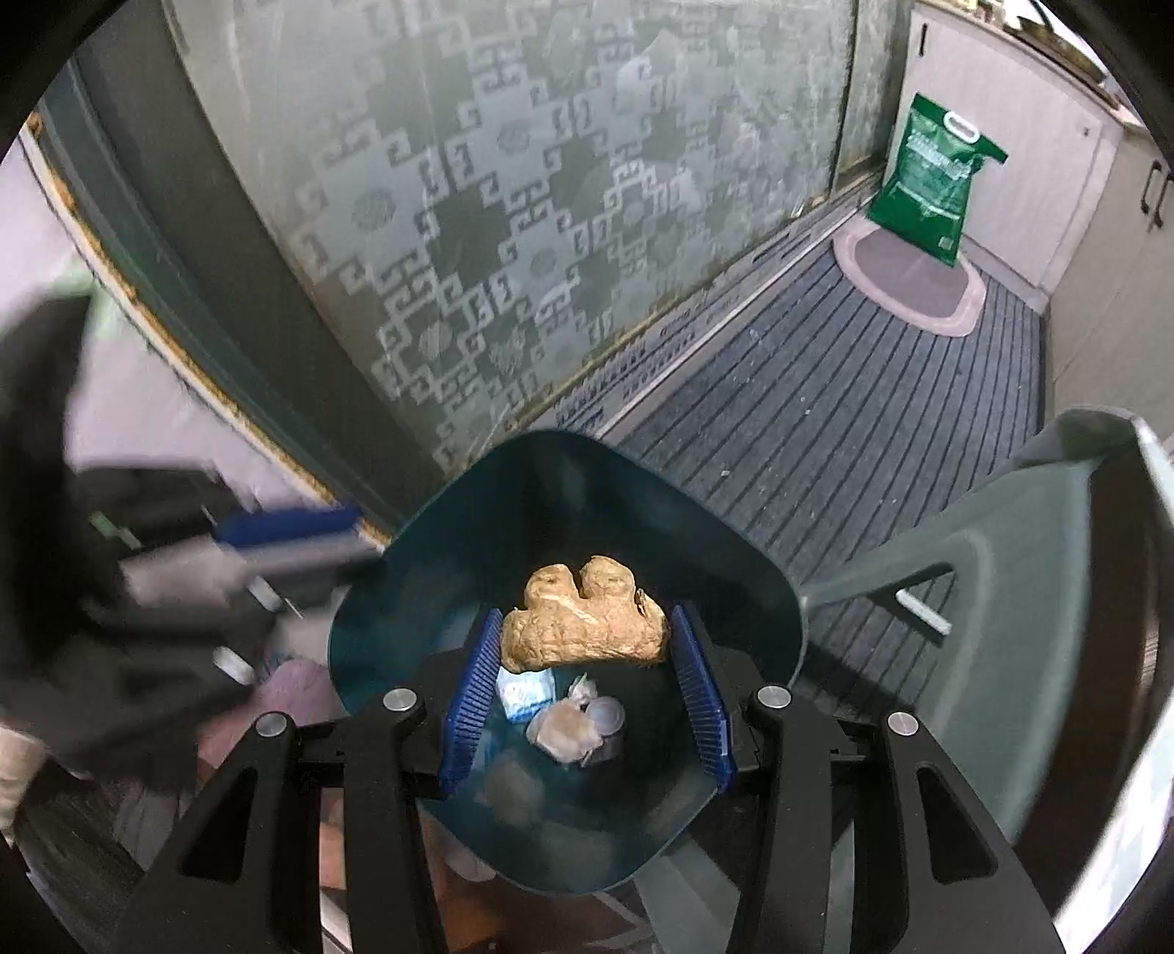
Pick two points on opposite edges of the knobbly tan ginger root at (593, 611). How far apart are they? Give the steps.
Physical size ~ 4.2 cm
Edges: (506, 615), (660, 608)
Size in the image = sqrt((660 - 506)**2 + (615 - 608)**2) = 154 px
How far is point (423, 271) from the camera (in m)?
0.26
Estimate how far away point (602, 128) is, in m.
0.27
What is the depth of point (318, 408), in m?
0.25
